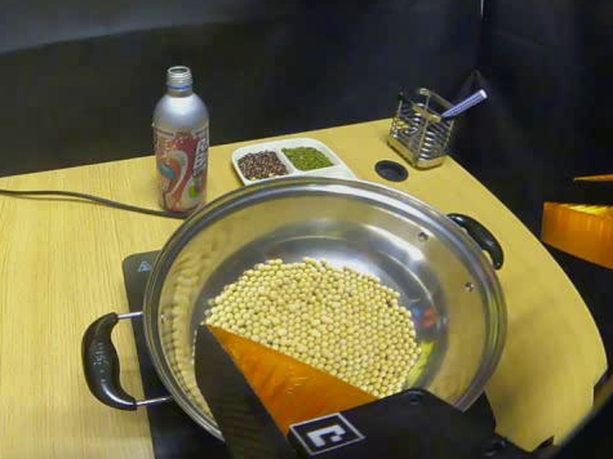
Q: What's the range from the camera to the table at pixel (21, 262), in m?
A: 0.363 m
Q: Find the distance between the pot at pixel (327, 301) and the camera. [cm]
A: 34.2 cm
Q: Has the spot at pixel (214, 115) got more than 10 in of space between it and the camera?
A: yes
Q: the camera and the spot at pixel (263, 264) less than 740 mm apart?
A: yes
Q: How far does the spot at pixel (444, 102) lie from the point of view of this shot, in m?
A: 0.586 m
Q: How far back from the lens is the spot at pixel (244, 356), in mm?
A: 134 mm
